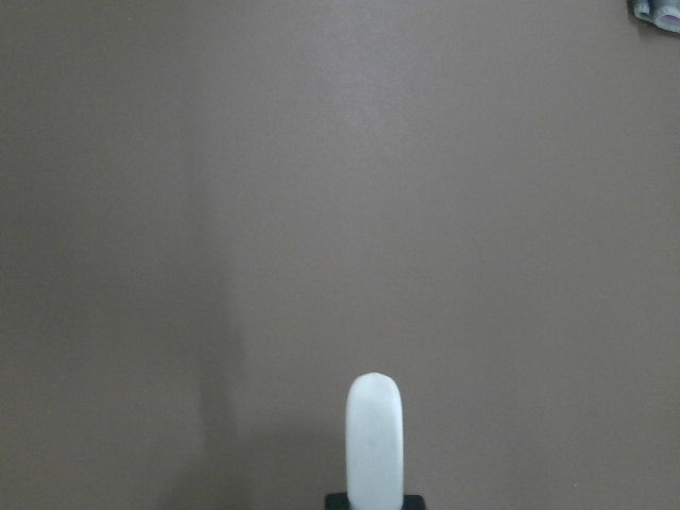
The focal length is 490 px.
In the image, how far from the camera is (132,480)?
223 millimetres

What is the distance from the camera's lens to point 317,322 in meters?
0.254

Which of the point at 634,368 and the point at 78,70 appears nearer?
the point at 78,70

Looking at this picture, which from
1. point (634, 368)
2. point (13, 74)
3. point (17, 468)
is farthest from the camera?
point (634, 368)

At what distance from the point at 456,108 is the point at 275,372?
18.2 centimetres

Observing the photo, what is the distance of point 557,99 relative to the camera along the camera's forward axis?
1.022ft

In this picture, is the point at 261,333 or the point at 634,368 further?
the point at 634,368

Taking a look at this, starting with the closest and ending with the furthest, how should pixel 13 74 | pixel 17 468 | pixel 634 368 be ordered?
pixel 17 468 < pixel 13 74 < pixel 634 368

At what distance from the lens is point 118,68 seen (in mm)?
247

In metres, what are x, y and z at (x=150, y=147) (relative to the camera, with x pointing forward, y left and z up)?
(0.246, 0.095, 0.055)

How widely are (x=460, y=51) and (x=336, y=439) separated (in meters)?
0.234

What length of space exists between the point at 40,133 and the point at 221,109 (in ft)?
0.281

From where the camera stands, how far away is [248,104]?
26.1cm

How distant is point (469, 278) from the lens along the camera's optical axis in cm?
27.9

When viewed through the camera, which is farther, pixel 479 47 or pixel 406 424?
pixel 479 47

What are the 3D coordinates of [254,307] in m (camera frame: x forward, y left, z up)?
(0.248, 0.043, -0.025)

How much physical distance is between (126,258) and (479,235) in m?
0.189

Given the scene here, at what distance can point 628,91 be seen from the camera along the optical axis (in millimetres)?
327

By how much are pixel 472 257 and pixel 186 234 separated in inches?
6.14

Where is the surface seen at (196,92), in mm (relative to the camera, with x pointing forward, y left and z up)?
(255, 75, 85)

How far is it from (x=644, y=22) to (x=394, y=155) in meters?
0.217

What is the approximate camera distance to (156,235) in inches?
9.48

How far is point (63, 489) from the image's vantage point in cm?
21.6
